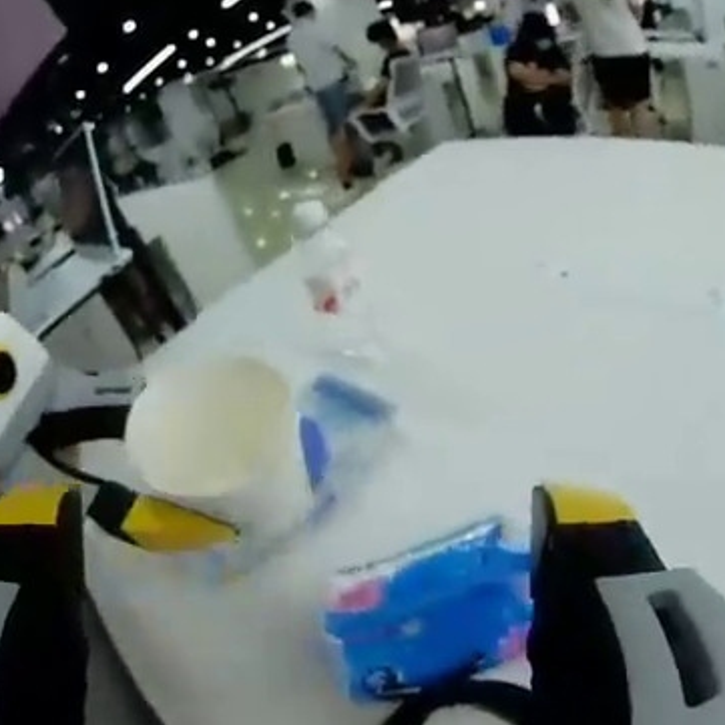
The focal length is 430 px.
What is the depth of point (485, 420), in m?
0.326
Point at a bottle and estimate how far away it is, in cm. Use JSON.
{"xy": [330, 276], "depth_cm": 41.4}
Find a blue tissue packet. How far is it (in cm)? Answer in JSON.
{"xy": [428, 615], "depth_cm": 19.1}
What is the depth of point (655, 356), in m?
0.285
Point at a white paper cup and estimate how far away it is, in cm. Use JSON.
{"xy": [209, 436], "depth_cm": 15.7}
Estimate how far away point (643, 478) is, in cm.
21.2
